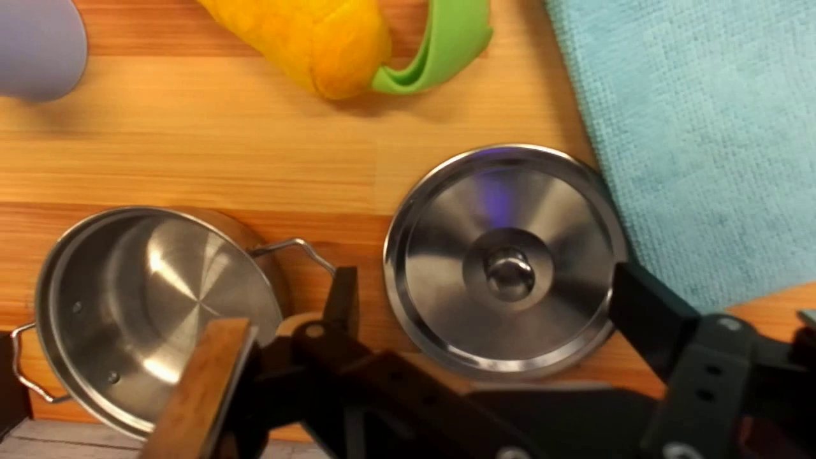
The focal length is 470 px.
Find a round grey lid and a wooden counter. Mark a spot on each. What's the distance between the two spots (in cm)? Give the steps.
Round grey lid: pixel (446, 294), depth ~ 19.5 cm
Wooden counter: pixel (287, 153), depth ~ 19.0 cm
Difference across the image ~ 8.7 cm
Depth difference = 19.5 - 19.0 = 0.5 cm
Distance = sqrt(difference across the image**2 + depth difference**2) = sqrt(8.7**2 + 0.5**2) = 8.7 cm
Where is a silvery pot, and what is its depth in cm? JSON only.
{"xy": [160, 306], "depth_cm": 21.3}
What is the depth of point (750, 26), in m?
0.150
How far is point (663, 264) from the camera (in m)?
0.169
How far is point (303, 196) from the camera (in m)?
0.194
